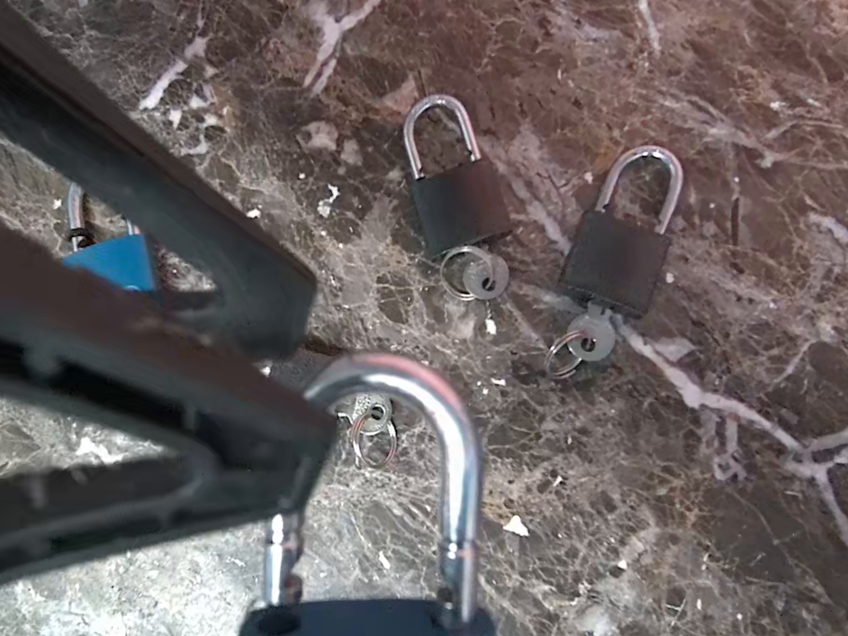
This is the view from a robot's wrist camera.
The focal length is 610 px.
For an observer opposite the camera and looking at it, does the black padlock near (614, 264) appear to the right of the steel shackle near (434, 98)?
no
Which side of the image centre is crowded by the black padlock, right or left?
right
